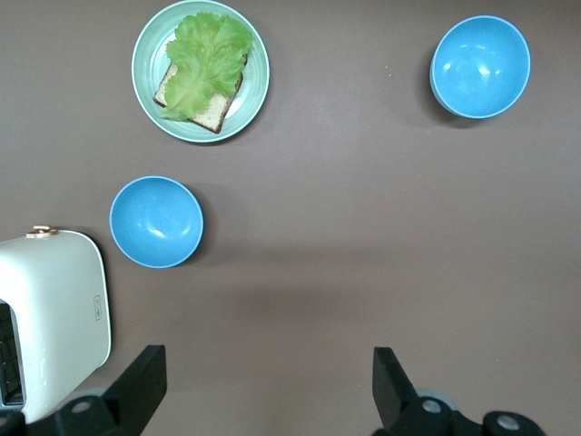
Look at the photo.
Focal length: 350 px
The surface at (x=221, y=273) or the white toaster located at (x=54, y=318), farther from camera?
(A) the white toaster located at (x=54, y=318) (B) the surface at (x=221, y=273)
B
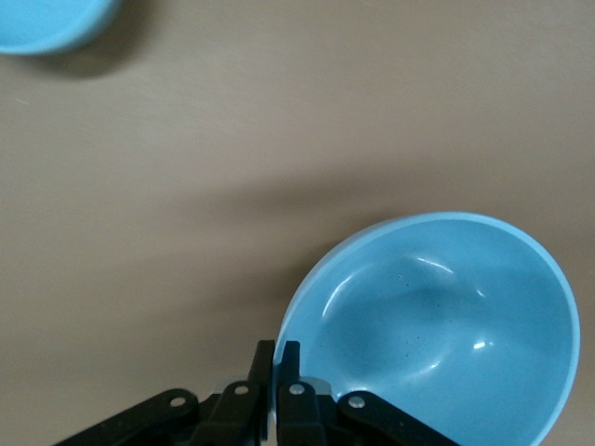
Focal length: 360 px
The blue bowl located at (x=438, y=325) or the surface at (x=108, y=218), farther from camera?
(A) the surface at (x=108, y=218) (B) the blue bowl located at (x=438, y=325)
A
